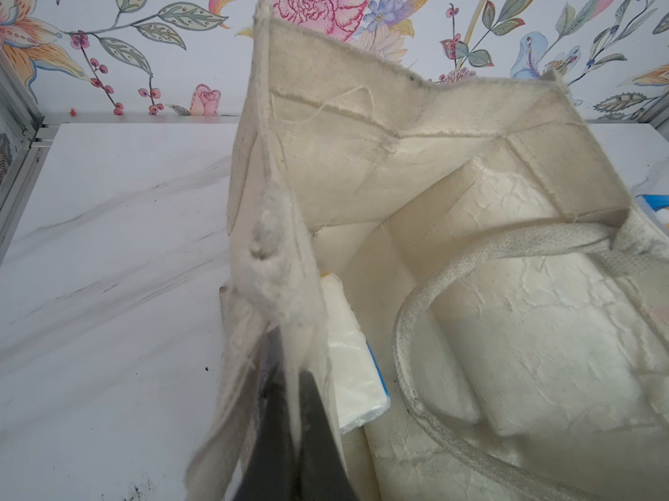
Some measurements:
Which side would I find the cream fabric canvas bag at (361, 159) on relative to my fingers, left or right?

My answer: right.

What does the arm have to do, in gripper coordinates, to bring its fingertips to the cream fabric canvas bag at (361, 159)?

Shift 37 mm right, 33 mm up and 110 mm forward.

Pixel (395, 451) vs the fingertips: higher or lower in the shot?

Pixel (395, 451) is lower in the shot.

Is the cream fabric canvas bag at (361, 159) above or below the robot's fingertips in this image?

The cream fabric canvas bag at (361, 159) appears above the robot's fingertips in the image.

